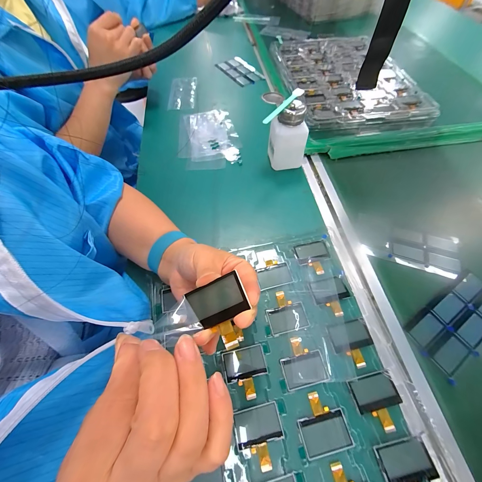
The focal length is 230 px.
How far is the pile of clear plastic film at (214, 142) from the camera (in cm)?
45.8
